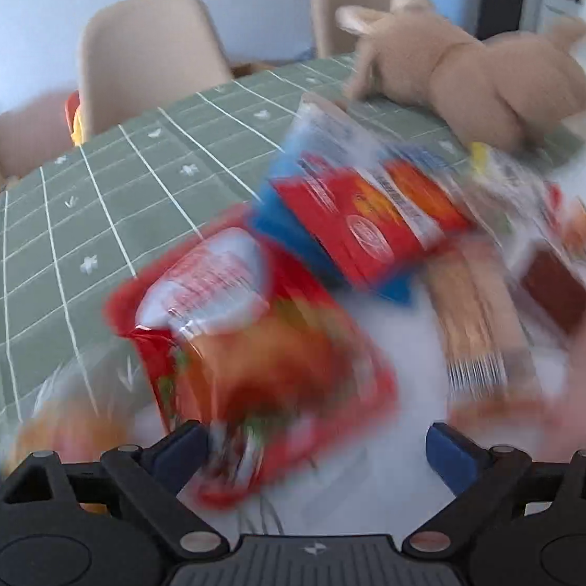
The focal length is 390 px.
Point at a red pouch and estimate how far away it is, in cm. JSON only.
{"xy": [245, 347], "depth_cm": 15.2}
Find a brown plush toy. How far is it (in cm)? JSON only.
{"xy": [506, 90], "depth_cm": 23.1}
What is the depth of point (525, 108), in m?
0.229
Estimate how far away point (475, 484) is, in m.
0.071
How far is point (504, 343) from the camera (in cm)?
16.0
